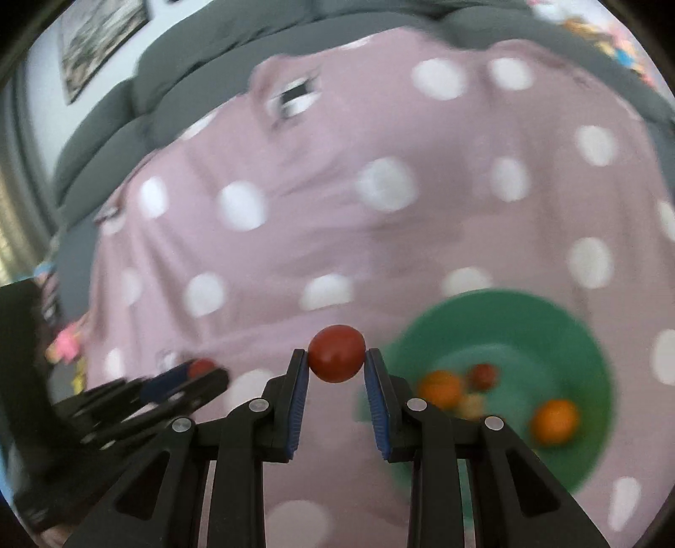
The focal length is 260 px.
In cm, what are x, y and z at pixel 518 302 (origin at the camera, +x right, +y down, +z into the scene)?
(17.4, 1.2, 20.5)

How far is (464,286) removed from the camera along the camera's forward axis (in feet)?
1.084

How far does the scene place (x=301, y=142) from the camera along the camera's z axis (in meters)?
0.293

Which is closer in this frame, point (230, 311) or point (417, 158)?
point (417, 158)

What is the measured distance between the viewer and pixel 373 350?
0.117 m

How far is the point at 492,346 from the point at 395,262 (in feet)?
0.580

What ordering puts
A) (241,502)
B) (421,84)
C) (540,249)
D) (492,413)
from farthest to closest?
(540,249) → (421,84) → (492,413) → (241,502)

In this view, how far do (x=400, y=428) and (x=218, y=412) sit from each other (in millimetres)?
295

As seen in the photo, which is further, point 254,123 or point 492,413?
point 254,123

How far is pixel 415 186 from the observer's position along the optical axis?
1.006ft

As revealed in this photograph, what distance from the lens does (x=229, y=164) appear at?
0.313 meters

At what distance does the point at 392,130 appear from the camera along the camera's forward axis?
0.897 feet

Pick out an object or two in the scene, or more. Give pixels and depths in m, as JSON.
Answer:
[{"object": "green bowl", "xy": [549, 321], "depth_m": 0.185}]

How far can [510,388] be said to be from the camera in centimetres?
20.4

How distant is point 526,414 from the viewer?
0.586 ft

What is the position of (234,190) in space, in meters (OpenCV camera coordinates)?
(-0.141, -0.137, 0.325)

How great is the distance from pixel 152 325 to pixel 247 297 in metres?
0.191

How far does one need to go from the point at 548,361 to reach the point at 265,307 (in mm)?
370
